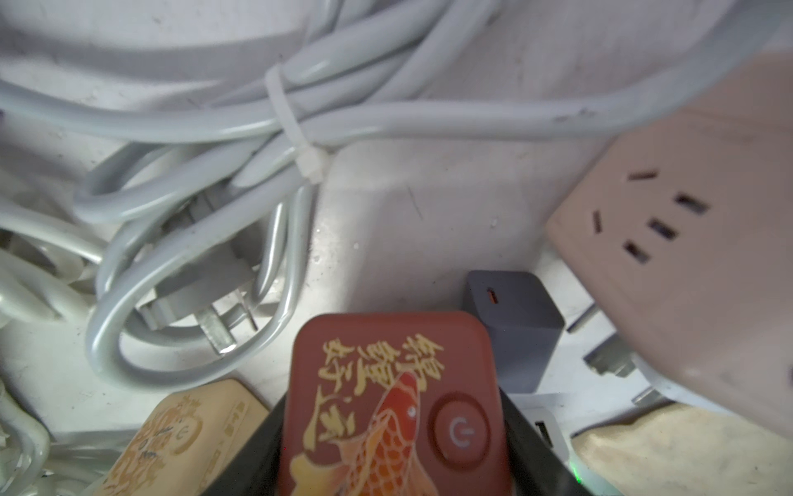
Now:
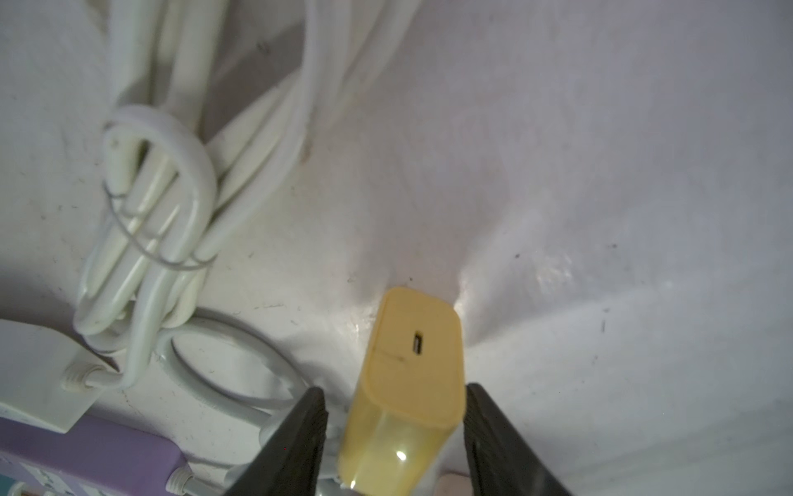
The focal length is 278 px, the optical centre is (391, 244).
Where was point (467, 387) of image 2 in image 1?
moved
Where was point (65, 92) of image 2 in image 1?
out of view
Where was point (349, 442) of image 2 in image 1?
moved
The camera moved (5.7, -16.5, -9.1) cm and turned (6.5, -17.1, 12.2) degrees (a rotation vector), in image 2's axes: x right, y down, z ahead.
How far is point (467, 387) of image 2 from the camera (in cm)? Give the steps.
Same point in image 1: it moved, so can't triangulate
Estimated depth ≈ 8.8 cm
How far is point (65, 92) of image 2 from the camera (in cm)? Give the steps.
Same point in image 1: out of view, so can't triangulate
Estimated depth ≈ 9.2 cm
